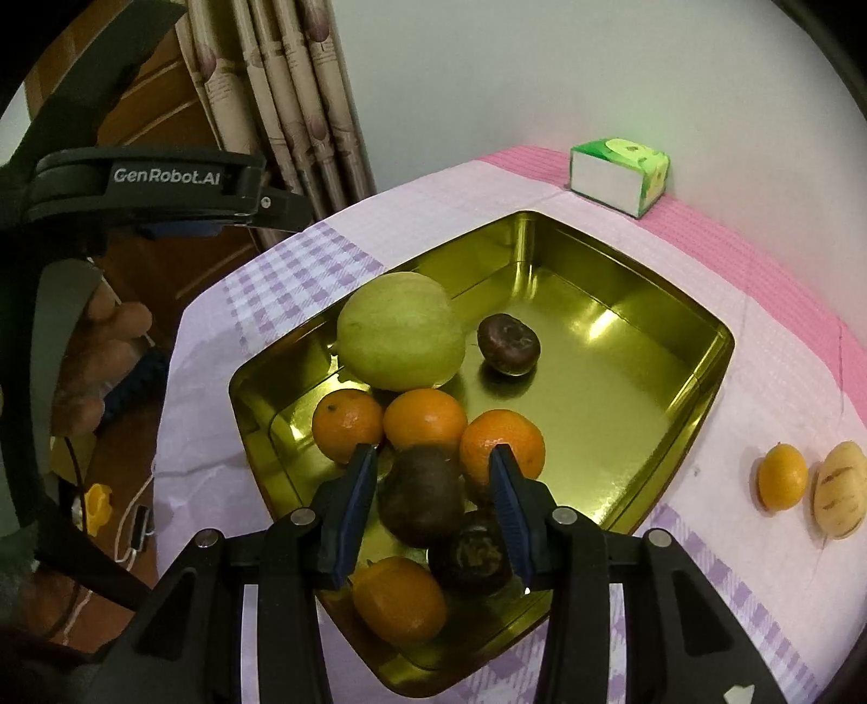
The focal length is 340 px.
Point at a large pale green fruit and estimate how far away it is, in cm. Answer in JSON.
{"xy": [402, 331], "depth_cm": 14.7}
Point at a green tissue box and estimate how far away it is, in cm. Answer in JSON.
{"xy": [620, 175], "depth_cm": 27.3}
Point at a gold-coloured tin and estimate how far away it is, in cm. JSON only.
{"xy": [639, 325], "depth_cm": 19.7}
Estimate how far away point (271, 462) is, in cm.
15.5
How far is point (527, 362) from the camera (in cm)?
17.8
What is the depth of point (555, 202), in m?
0.32
